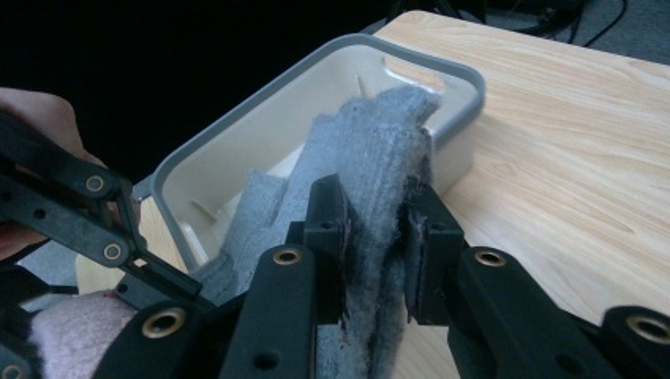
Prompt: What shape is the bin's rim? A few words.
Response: Rectangular with rounded corners

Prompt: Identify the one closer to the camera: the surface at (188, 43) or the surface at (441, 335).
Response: the surface at (441, 335)

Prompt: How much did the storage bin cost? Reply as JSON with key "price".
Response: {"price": "can't tell from the photo"}

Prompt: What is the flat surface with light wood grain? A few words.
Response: A tabletop

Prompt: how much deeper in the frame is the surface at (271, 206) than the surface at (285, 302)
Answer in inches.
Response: 4.4 inches

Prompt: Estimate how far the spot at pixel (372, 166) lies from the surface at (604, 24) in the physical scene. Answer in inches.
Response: 67.0 inches

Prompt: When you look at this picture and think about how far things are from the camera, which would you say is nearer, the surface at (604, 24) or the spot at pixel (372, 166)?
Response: the spot at pixel (372, 166)

